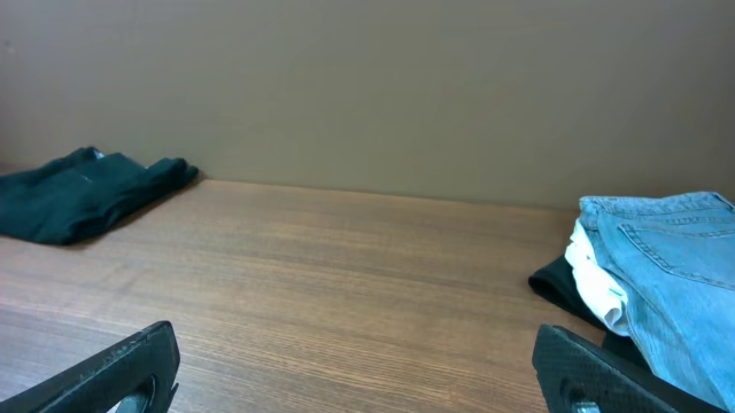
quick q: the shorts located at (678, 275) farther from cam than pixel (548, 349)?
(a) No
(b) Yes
(b) Yes
